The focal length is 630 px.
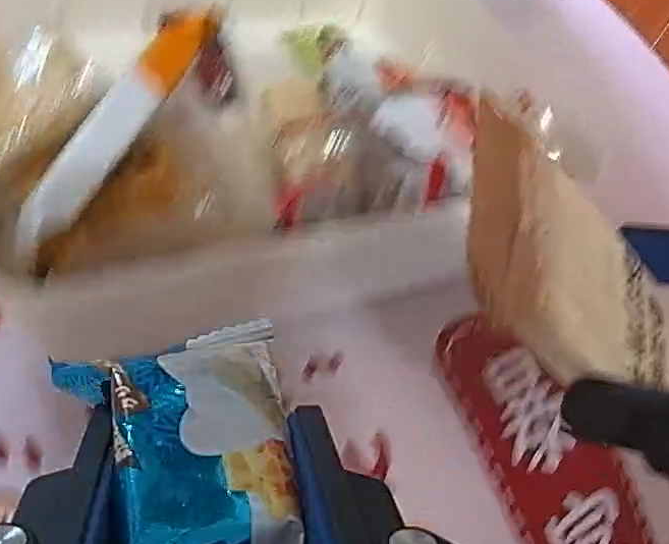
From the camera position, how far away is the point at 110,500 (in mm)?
87

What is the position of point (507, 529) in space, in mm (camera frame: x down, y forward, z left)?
(125, 287, -91)

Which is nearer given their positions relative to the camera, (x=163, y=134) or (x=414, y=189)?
(x=163, y=134)

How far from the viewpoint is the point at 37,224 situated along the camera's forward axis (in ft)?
0.669

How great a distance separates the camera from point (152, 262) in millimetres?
244

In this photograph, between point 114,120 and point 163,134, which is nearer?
point 114,120

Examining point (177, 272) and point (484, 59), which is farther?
point (484, 59)

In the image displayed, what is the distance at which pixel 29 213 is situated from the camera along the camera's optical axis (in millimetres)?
205

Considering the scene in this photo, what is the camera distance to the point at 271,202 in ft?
0.821

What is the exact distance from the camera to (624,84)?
578 mm

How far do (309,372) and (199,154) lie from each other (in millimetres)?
114

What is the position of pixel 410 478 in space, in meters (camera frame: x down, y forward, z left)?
(0.096, 0.285, -0.039)

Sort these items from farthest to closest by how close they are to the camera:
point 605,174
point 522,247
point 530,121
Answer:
1. point 605,174
2. point 530,121
3. point 522,247

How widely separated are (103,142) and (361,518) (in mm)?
177

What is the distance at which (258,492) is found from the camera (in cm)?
9.4

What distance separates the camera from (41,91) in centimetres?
24.1

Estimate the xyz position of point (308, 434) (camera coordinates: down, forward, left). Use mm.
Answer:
(28, 105, 4)

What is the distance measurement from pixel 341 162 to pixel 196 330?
0.328 feet

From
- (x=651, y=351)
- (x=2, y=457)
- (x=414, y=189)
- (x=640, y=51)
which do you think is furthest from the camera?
(x=640, y=51)

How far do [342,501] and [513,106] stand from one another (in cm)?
31.7

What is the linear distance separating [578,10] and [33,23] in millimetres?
582

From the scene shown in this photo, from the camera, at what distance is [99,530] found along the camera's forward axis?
78 millimetres
